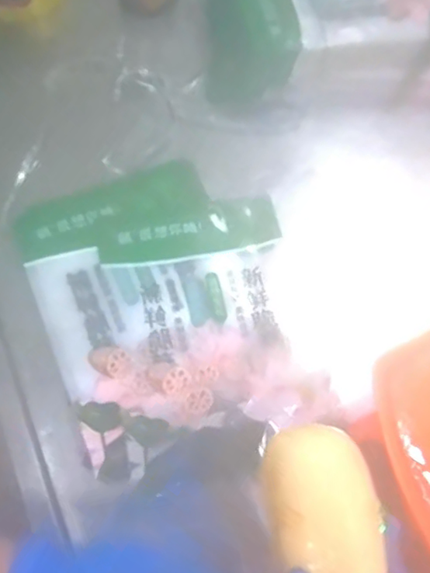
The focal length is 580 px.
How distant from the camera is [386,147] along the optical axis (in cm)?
66.6

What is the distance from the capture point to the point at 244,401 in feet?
1.74

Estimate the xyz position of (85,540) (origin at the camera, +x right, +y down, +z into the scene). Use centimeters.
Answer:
(-11.1, 21.7, 49.2)

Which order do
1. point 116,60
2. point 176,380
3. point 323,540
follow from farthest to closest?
point 116,60 > point 176,380 > point 323,540

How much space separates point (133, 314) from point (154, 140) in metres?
0.21

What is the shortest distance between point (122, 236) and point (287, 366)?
216mm

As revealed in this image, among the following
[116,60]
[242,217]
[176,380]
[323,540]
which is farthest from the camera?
[116,60]

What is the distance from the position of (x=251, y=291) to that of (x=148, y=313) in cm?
10.9

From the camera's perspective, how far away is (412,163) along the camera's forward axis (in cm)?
66.3

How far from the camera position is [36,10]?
725mm

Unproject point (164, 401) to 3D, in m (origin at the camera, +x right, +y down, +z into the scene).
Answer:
(-0.047, 0.108, 0.544)

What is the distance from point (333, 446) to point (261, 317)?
0.678 feet

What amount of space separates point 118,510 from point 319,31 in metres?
0.55

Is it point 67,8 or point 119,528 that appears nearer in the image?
point 119,528

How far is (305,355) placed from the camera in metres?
0.56

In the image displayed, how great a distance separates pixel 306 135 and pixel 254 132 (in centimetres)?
6.1

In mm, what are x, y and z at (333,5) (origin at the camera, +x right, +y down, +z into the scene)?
(137, -324, 666)

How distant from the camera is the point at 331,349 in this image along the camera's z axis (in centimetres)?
55.7

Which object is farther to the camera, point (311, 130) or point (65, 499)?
point (311, 130)

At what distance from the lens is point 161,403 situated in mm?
543

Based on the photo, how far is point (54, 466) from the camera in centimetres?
52.1

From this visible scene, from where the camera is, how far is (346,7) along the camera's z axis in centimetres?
66.7
